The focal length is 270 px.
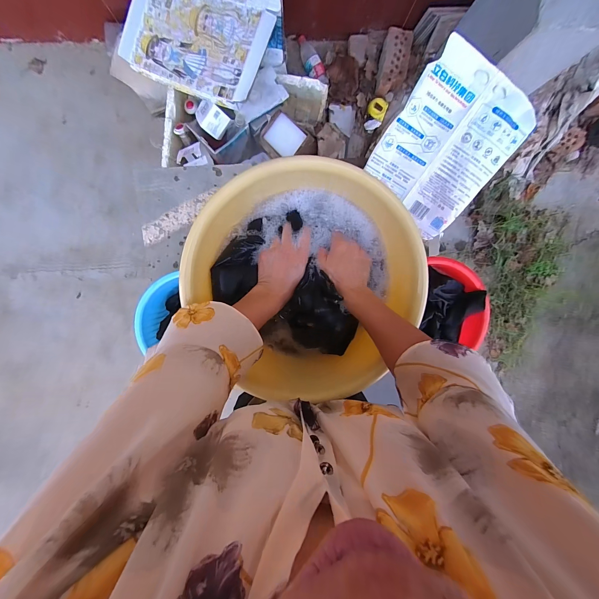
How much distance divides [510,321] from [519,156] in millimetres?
820

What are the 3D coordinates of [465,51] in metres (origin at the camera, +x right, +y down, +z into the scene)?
(0.409, -0.610, 0.676)

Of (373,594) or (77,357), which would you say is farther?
(77,357)

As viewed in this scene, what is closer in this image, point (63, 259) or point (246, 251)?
point (246, 251)

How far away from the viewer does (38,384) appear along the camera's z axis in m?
1.344

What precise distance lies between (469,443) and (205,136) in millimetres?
1123

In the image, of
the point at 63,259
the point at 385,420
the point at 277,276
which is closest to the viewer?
the point at 385,420

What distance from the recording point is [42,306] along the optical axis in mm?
1259

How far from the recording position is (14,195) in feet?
4.036

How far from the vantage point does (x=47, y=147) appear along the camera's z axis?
1.235m

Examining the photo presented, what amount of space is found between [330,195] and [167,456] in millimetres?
416

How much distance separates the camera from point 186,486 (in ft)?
0.628

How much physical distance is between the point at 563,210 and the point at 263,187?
1759mm

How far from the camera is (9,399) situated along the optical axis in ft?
4.336

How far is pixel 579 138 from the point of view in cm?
128.9

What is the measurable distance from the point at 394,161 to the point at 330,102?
69.1 cm

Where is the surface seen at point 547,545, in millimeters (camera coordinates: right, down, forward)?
(144, 143, 159)

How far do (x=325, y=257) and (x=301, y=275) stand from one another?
5.2 cm

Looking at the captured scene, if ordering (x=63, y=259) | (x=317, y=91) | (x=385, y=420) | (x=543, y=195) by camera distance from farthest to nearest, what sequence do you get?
(x=543, y=195) → (x=63, y=259) → (x=317, y=91) → (x=385, y=420)

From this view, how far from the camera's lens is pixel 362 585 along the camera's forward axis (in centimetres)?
6.4

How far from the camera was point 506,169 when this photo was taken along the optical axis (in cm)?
130.4

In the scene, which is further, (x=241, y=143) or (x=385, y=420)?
(x=241, y=143)

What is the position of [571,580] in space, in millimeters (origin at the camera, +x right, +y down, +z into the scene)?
(143, 148, 145)
